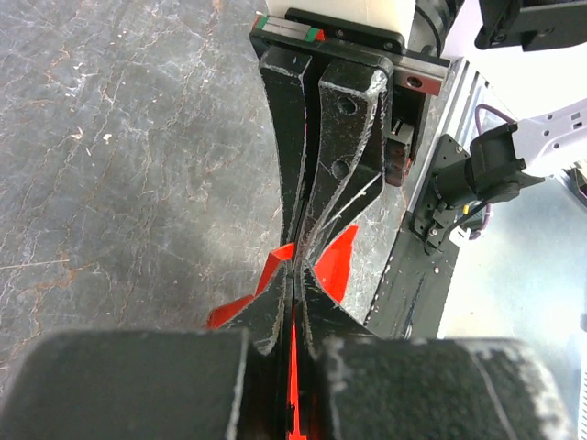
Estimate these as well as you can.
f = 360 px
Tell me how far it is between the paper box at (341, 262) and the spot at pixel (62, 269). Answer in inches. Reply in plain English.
About 9.4 inches apart.
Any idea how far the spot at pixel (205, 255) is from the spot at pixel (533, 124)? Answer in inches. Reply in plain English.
Roughly 15.5 inches.
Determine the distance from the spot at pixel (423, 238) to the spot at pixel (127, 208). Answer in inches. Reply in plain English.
Around 15.2 inches, point to point.
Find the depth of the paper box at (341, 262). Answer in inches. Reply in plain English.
The paper box at (341, 262) sits about 11.8 inches away.
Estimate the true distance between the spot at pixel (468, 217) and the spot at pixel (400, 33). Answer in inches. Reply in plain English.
It's about 19.6 inches.
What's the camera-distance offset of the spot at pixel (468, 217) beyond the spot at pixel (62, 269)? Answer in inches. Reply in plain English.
Just about 10.2 inches.
